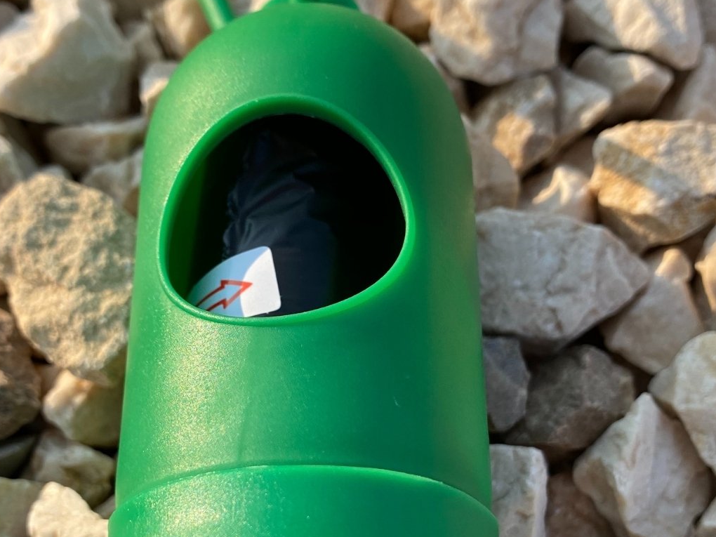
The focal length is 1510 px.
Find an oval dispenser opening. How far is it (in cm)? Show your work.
Pixel: (281, 220)
Edges: (166, 265), (391, 184)
Size in the image = √((391 - 166)² + (265 - 184)²) = 239 px
Real size ≈ 2.7 cm
Depth = focal length · real size / size in the image = 1510 · 2.7 / 239 = 17.1 cm
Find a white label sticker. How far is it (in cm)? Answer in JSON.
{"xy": [239, 286], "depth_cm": 15.9}
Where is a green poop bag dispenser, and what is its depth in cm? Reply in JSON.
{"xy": [302, 421], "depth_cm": 14.3}
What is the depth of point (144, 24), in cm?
21.7
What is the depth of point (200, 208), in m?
0.17
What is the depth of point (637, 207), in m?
0.19
